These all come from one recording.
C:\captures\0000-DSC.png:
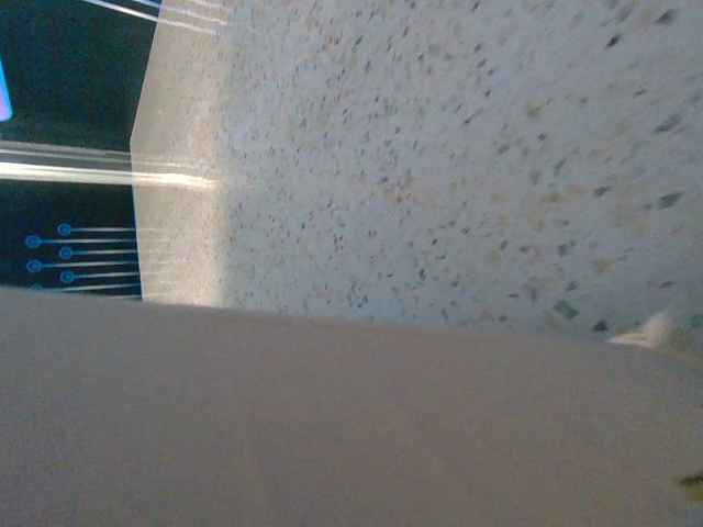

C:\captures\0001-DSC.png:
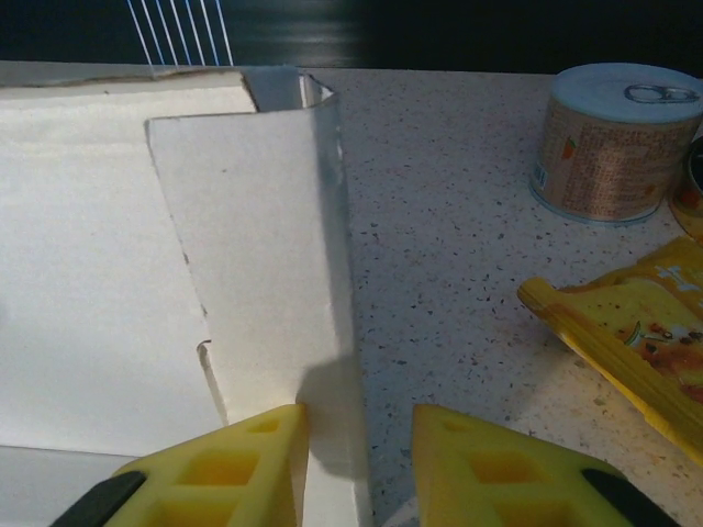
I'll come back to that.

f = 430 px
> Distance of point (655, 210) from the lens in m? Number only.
0.243
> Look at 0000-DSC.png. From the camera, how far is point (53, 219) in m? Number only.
0.639
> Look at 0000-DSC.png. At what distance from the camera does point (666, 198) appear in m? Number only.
0.075
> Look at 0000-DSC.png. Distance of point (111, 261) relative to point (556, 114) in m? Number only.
0.715
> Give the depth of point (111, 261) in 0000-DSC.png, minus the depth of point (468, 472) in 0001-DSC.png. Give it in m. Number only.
0.604
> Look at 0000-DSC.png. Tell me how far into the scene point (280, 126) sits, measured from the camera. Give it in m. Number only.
0.204
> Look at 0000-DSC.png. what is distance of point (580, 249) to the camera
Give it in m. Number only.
0.088
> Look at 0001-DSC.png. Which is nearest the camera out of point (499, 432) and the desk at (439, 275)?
point (499, 432)
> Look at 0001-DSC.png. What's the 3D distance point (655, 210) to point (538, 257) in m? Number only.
0.081
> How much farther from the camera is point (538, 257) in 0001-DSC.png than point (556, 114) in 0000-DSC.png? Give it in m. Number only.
0.135
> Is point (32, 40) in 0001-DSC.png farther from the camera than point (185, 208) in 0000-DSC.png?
yes
